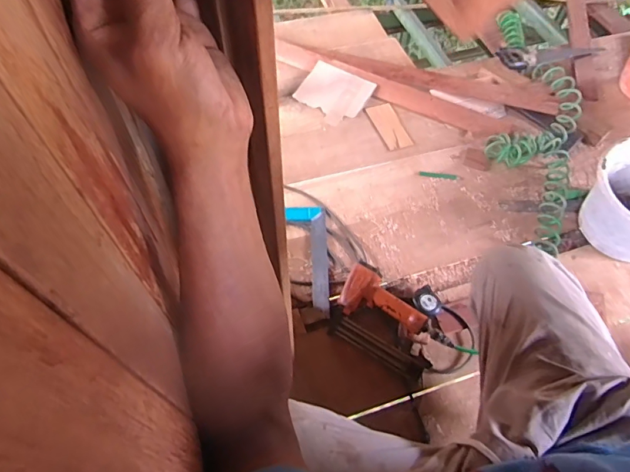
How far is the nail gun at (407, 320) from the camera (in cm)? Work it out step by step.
Opposite edges: (331, 307), (432, 366)
True span ≈ 24.9 cm
Span in pixels = sqrt((432 - 331)^2 + (366 - 307)^2) = 117 px
Focal length ≈ 430 px
Depth = focal length * true span / span in pixels = 430 * 24.9 / 117 = 91.5 cm
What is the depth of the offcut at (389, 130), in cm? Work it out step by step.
Opposite edges: (376, 105), (401, 148)
True span ≈ 15.2 cm
Span in pixels = sqrt((401 - 376)^2 + (148 - 105)^2) = 50 px
Depth = focal length * true span / span in pixels = 430 * 15.2 / 50 = 130.7 cm
